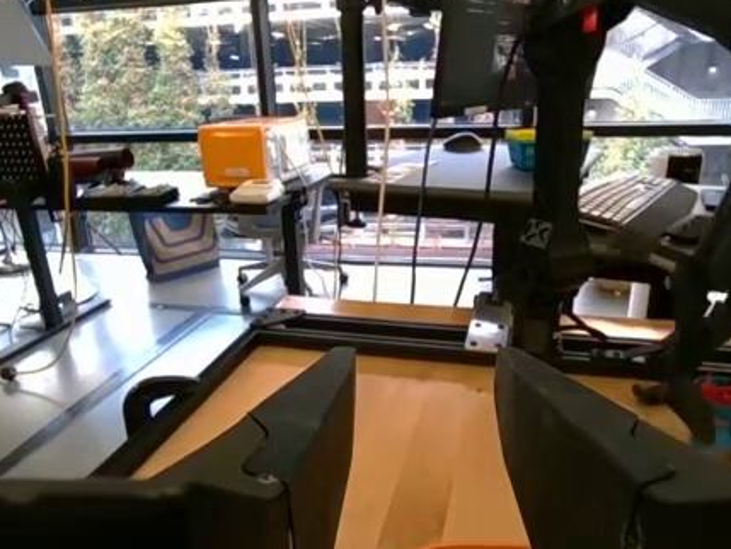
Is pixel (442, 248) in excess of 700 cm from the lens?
No
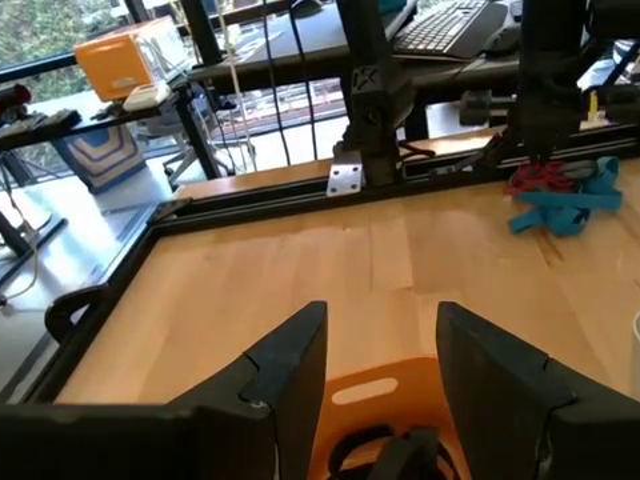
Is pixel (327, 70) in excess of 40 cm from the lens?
Yes
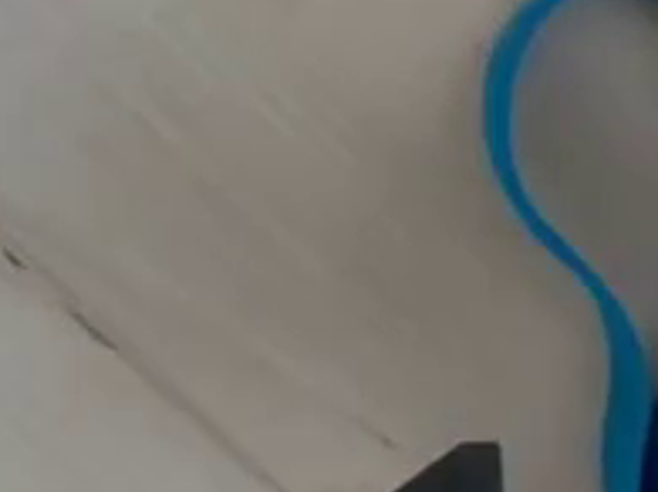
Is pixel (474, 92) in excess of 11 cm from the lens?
Yes
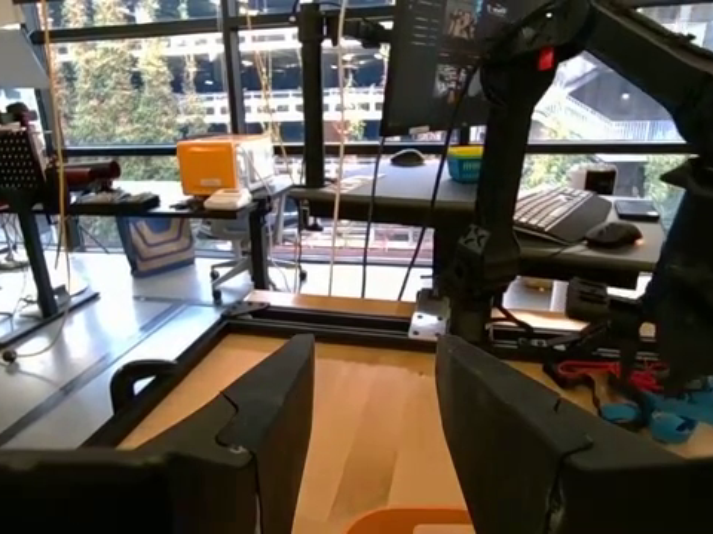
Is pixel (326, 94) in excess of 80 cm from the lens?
Yes
